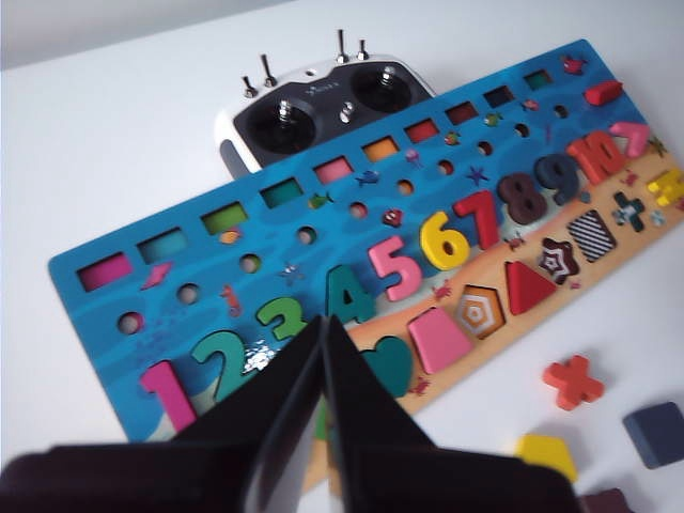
The distance between the camera and the point at <232, 73> comes out to 450 mm.
The point at <516, 453> sits 272 mm from the camera.
The distance between the lens and the point at <484, 195> is 329 mm.
